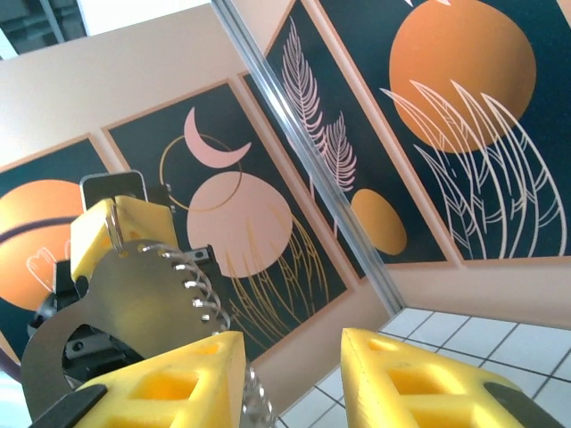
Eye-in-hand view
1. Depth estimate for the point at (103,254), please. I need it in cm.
16.4 cm
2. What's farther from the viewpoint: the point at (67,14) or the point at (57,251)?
the point at (67,14)
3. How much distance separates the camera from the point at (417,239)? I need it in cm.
76.1 cm
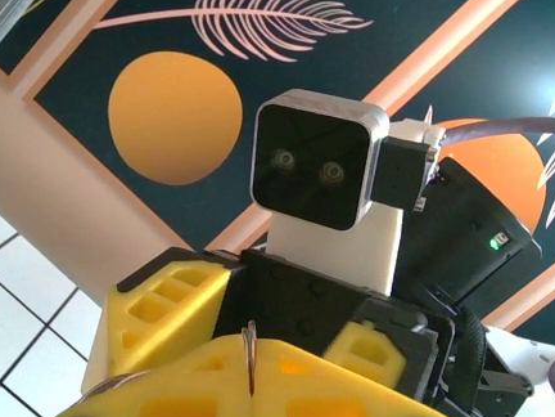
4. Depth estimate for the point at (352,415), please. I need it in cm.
7.3 cm
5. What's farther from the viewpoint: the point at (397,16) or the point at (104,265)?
the point at (104,265)
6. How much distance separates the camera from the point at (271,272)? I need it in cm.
19.1 cm
